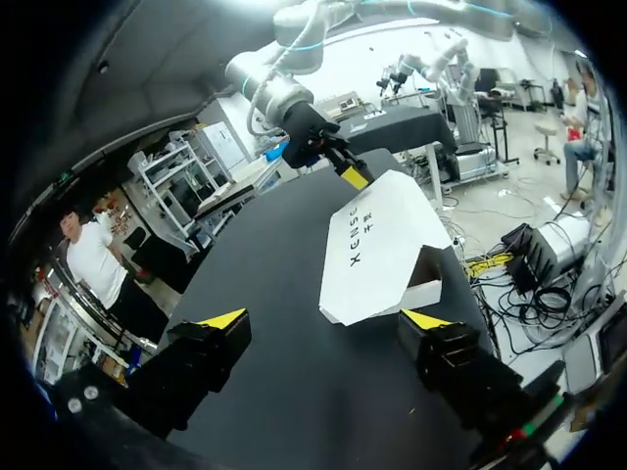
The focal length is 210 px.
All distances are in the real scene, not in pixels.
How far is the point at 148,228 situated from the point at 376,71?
5117mm

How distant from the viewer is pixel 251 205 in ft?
2.891

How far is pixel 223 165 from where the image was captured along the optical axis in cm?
343.0

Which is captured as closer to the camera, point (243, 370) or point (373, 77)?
point (243, 370)

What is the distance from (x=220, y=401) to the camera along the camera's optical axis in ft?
0.702

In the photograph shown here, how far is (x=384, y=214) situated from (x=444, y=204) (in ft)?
4.939

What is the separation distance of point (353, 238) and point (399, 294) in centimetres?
12.2

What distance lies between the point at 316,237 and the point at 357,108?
421.9 centimetres

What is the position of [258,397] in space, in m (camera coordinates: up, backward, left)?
(-0.207, -0.209, 0.086)

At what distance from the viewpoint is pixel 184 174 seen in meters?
2.800

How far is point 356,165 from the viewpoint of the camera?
29.3 centimetres

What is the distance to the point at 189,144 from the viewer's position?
9.701 ft

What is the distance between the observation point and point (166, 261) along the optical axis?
4.913ft

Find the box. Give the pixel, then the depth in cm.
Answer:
[377,246], 21.9 cm

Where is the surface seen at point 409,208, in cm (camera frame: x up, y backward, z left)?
(3.7, -20.8, -9.3)

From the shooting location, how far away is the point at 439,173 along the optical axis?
1523mm

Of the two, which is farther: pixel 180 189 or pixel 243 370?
pixel 180 189

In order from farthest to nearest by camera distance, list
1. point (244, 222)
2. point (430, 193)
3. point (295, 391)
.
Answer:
point (430, 193)
point (244, 222)
point (295, 391)
